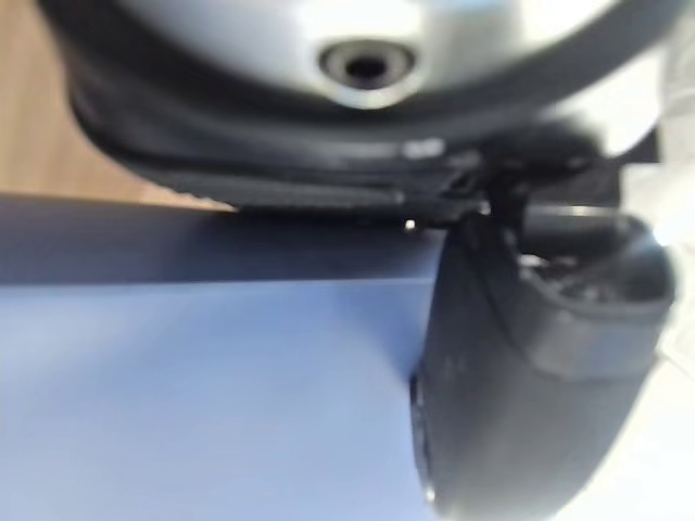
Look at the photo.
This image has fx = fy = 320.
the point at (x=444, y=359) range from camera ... 2.7 inches
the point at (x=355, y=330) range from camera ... 3.1 inches
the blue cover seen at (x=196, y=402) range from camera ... 2.9 inches
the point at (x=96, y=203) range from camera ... 3.5 inches
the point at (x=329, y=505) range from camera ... 3.9 inches
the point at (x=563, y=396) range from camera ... 2.5 inches
